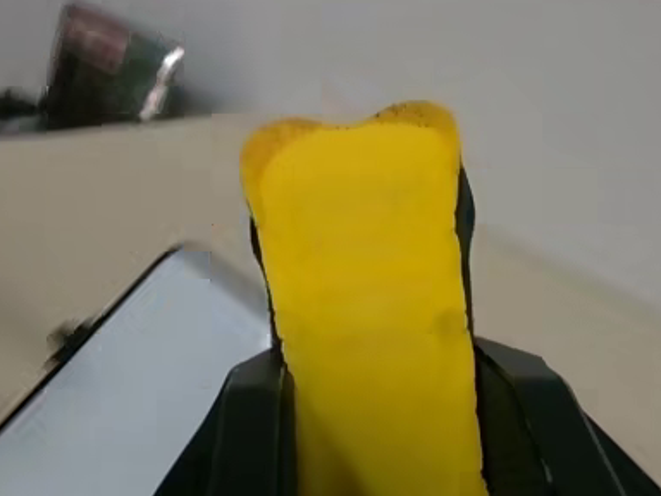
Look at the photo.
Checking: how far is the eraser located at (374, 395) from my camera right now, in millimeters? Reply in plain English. That's 80 mm.
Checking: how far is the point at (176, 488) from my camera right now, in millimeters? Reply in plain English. That's 66 mm.
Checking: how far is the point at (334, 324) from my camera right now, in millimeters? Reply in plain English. That's 83 mm.
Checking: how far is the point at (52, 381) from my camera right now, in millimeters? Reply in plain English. That's 338 mm.
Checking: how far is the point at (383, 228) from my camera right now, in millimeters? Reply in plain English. That's 87 mm.
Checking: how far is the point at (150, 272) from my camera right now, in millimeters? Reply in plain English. That's 358 mm.
